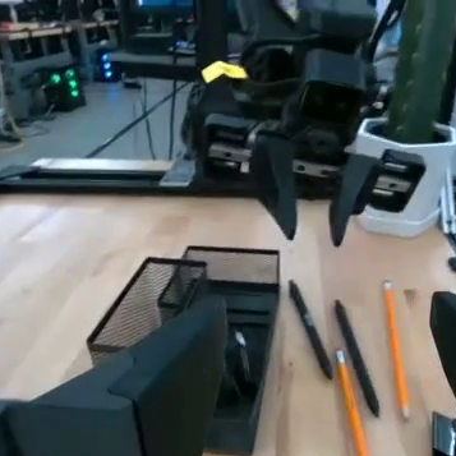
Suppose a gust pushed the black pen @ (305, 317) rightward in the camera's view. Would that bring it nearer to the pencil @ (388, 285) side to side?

yes

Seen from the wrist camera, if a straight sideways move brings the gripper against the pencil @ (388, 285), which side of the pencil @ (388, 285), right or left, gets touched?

left

